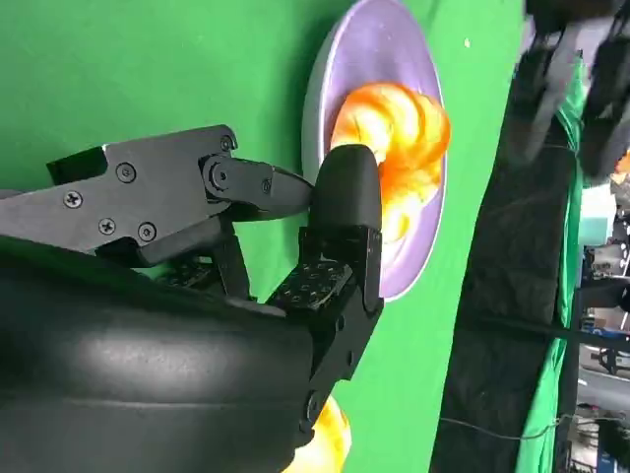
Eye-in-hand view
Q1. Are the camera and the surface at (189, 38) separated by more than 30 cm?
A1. No.

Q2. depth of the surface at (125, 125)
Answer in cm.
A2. 14.7 cm.

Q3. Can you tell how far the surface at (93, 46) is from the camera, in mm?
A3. 136 mm.

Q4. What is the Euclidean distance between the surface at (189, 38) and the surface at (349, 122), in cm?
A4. 10.2 cm.

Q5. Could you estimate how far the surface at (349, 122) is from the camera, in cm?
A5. 23.2 cm.

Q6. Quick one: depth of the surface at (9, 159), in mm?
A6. 121 mm.

